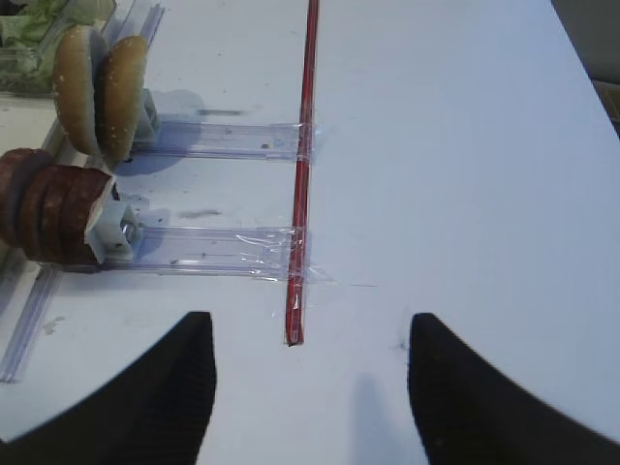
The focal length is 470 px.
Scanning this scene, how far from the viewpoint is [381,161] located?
388 millimetres

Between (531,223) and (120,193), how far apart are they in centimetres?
31.0

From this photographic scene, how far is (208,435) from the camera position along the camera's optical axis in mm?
74

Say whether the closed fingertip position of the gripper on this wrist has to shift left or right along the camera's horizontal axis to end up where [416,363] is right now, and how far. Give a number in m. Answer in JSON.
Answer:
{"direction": "right", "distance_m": 0.020}

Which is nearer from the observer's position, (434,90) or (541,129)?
(541,129)

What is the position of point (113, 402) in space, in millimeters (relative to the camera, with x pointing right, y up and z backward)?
(-32, -30, -78)

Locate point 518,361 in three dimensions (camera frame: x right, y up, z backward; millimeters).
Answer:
(126, -88, -291)

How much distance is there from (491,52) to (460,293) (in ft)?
0.909

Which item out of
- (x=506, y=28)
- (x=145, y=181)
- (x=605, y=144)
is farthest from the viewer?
(x=506, y=28)

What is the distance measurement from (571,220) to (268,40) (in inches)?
12.81

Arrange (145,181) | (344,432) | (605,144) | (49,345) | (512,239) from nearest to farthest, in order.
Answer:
(344,432), (49,345), (512,239), (145,181), (605,144)

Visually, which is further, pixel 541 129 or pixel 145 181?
pixel 541 129

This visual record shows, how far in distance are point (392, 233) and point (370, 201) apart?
0.034m

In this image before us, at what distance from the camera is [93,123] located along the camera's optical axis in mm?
317

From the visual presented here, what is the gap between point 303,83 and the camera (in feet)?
1.457

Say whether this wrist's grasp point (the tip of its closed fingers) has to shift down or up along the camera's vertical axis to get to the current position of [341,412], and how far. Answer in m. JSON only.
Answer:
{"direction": "down", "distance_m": 0.079}

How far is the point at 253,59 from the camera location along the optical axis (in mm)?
464

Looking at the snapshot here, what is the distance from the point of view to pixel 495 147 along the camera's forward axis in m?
0.398

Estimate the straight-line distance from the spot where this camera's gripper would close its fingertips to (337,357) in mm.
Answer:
181

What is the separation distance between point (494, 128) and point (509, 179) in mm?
58

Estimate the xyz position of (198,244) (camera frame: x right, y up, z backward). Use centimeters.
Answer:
(-8.2, -1.9, -33.8)

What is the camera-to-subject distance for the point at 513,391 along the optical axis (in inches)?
3.22

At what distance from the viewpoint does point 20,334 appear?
0.299 meters

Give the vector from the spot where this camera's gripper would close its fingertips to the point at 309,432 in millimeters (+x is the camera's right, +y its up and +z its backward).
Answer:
(-2, -87, -148)

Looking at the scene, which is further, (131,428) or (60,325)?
(60,325)

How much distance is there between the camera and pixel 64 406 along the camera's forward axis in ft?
0.900

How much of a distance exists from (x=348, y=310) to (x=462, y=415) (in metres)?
0.238
